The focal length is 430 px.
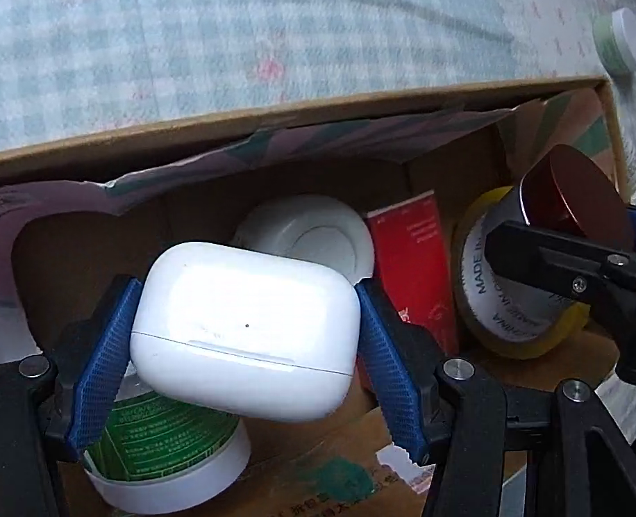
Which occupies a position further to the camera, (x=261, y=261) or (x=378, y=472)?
(x=378, y=472)

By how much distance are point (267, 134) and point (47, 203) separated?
0.079 m

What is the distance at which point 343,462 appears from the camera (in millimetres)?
193

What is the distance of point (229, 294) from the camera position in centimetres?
9.8

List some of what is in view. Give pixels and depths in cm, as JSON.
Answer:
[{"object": "white earbud case", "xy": [245, 332], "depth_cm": 9.5}, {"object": "red carton", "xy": [415, 266], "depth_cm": 19.5}, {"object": "white round lid", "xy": [307, 238], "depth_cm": 16.4}, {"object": "green-labelled jar", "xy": [165, 454], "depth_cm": 12.4}, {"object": "open cardboard box", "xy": [179, 137], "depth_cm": 9.1}]

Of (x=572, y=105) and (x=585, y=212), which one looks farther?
(x=572, y=105)

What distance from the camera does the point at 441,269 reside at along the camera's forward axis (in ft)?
0.664

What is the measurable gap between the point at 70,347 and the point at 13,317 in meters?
0.081

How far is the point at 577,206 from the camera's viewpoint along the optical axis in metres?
0.127

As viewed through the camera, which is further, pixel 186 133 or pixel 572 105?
pixel 572 105

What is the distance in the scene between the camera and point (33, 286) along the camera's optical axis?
0.151 m

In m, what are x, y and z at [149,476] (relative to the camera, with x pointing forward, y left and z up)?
(0.122, 0.051, -0.075)

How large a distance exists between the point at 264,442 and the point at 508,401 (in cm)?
15.5

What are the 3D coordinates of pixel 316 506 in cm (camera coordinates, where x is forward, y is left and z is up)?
(16.9, -0.4, -11.2)

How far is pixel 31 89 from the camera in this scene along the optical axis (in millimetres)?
145

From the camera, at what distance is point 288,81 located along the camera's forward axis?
0.199 metres

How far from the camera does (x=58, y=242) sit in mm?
154

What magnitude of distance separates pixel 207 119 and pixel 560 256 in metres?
0.109
